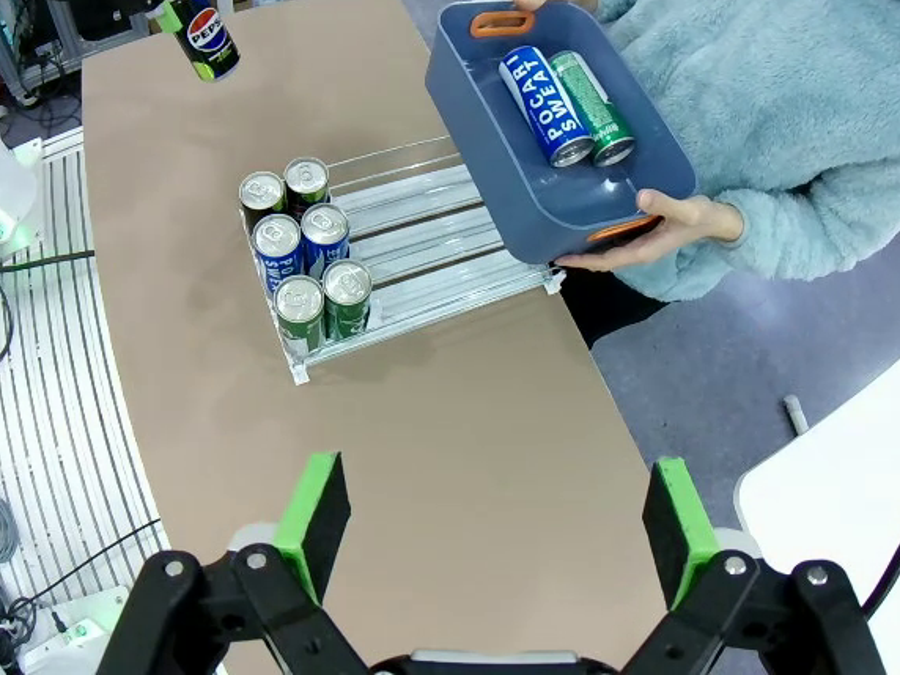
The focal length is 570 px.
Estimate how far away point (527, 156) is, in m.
0.596
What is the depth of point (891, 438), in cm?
86.0
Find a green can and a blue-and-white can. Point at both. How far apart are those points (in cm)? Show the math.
Green can: pixel (590, 106), depth ≈ 56.9 cm
Blue-and-white can: pixel (540, 103), depth ≈ 56.8 cm
Offset across the image ≈ 5.4 cm
Depth offset = 56.9 - 56.8 = 0.1 cm
Distance = √(offset across the image² + depth offset²) = √(5.4² + 0.1²) = 5.4 cm
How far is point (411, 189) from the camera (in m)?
0.788
